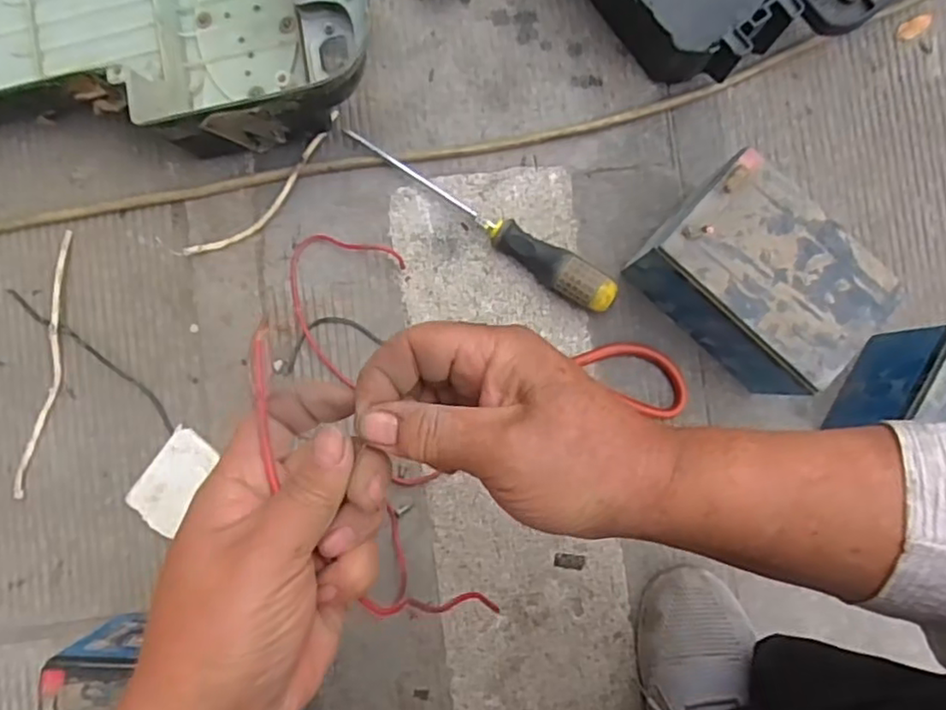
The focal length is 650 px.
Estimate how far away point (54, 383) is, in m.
0.515
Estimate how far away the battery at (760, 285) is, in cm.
48.8
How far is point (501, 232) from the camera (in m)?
0.509
